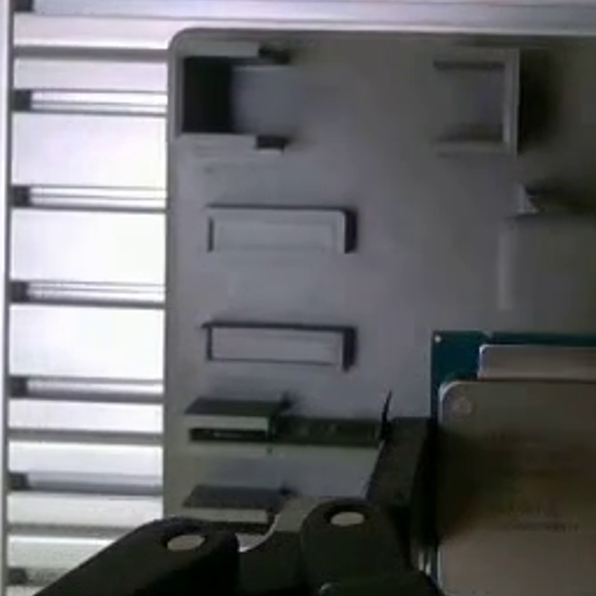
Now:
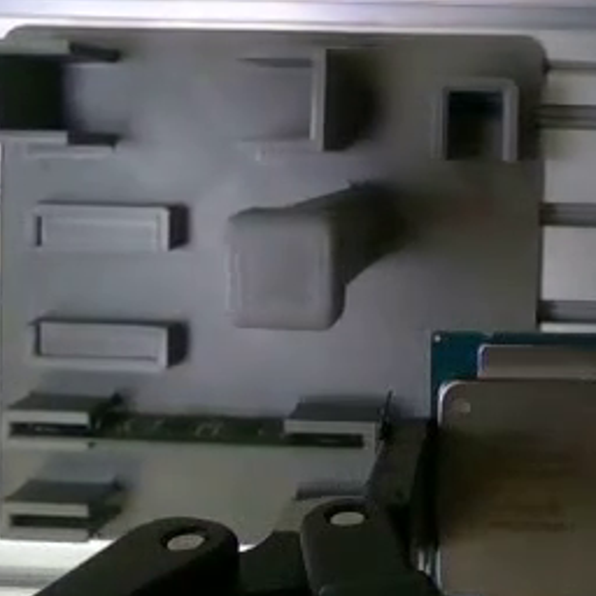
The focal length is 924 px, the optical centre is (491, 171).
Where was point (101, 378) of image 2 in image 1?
[273, 383]
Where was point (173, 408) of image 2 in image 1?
[341, 412]
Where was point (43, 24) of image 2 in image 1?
[215, 26]
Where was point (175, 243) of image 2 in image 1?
[351, 247]
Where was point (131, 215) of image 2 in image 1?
[306, 219]
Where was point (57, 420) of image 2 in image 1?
[235, 425]
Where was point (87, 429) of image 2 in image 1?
[265, 434]
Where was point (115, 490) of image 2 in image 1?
[284, 495]
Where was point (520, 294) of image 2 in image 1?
out of view
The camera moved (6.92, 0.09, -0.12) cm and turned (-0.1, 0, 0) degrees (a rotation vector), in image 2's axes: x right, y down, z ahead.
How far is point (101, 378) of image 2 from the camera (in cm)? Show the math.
Match in image 1: (273, 383)
Lens distortion: small
With the camera's turn undone = (273, 383) rotated by (0.1, 0, 0) degrees = (273, 381)
Shift in x = 273 - 101 = 172 px
Pixels from centre = 273 - 491 = -218 px
Depth = (focal length * move right - pixels from centre * move ahead) / shift = (924 * 6.92 - (-218) * (-0.12)) / 172 = (6394.08 - 26.16) / 172 = 6367.92 / 172 = 37.0 cm
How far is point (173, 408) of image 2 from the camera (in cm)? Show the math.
Match in image 1: (341, 412)
Lens distortion: small
With the camera's turn undone = (341, 412) rotated by (0.1, 0, 0) degrees = (341, 410)
Shift in x = 341 - 173 = 168 px
Pixels from centre = 341 - 491 = -150 px
Depth = (focal length * move right - pixels from centre * move ahead) / shift = (924 * 6.92 - (-150) * (-0.12)) / 168 = (6394.08 - 18) / 168 = 6376.08 / 168 = 38.0 cm
